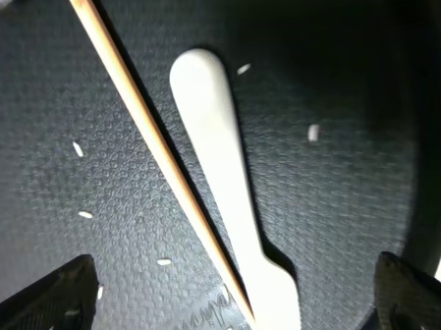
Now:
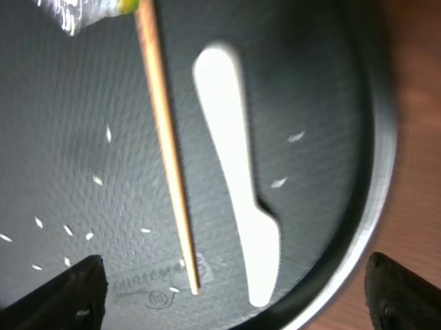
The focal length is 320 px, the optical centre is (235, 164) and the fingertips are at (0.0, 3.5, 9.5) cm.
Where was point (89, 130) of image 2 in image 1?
[55, 153]
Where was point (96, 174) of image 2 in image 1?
[80, 205]
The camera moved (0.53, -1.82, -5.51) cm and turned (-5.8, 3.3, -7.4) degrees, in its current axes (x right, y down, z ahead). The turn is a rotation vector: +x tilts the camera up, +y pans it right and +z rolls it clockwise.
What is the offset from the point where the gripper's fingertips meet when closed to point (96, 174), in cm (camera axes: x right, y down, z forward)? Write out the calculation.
Same point in image 1: (80, 205)
Lens distortion: small
Corrected for the turn = (80, 205) rotated by (5.8, -3.3, 7.4) degrees = (55, 151)
Shift in x = 55 − 96 = -41 px
Pixels from centre = 55 − 235 = -180 px
Depth = (focal length × move right − pixels from centre × move ahead) ÷ shift = (320 × 0.53 − (-180) × (-5.51)) ÷ (-41) = (169.6 − 991.8) ÷ (-41) = -822.2 ÷ (-41) = 20.1 cm
Right of the camera = (x − centre x) × depth ÷ focal length = (96 − 235) × 20.1 ÷ 320 = -8.7 cm
Down from the camera = (y − centre y) × depth ÷ focal length = (174 − 164) × 20.1 ÷ 320 = 0.6 cm
Offset = (right, down, depth) − fingertips = (-8.7, 0.6, 20.1) − (0.0, 3.5, 9.5) = (-8.7, -2.9, 10.6) cm
If I closed now, would that point be between the fingertips? no
